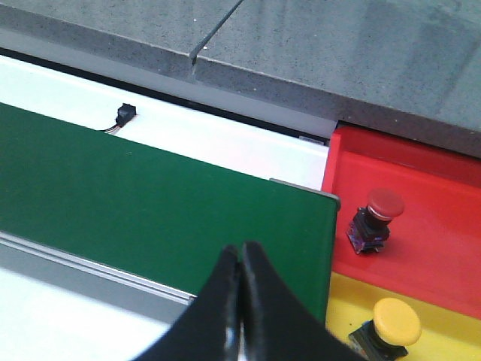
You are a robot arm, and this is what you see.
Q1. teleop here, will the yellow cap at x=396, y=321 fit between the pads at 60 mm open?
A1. yes

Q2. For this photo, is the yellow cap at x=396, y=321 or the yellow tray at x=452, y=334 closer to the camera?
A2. Looks like the yellow cap.

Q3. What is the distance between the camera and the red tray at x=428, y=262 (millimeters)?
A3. The camera is 430 mm from the red tray at x=428, y=262.

